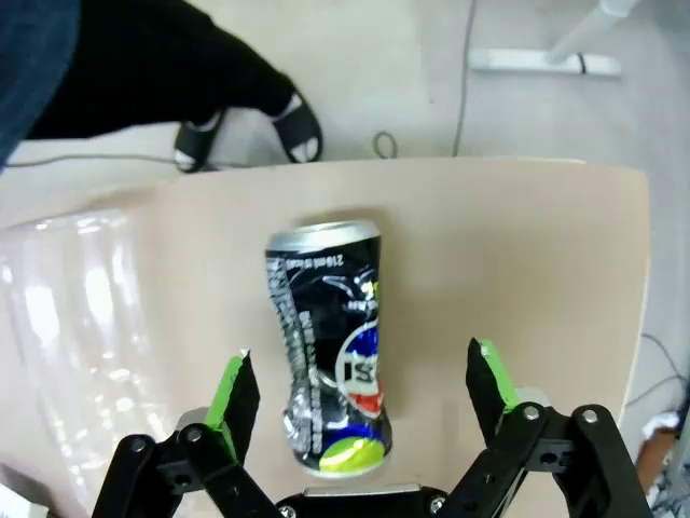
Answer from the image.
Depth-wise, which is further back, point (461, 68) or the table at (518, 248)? Point (461, 68) is more distant.
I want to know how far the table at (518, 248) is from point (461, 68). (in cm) Straight line: 87.4 centimetres.
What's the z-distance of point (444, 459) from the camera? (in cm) Somewhere near 19.5 centimetres.
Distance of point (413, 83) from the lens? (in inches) The camera is 35.4 inches from point (413, 83).
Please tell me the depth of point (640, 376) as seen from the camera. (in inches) It's roughly 34.5 inches from the lens.
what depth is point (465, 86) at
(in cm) Depth: 88.0 centimetres.
